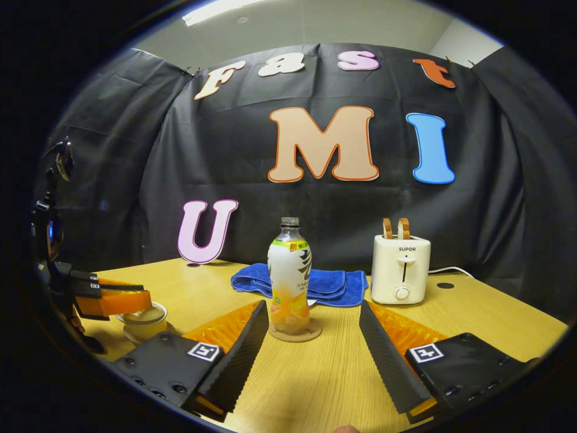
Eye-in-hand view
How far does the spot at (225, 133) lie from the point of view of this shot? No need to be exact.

31in

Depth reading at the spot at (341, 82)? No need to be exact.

24in

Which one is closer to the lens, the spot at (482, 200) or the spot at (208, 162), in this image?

the spot at (482, 200)

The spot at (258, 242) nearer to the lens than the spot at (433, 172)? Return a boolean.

false

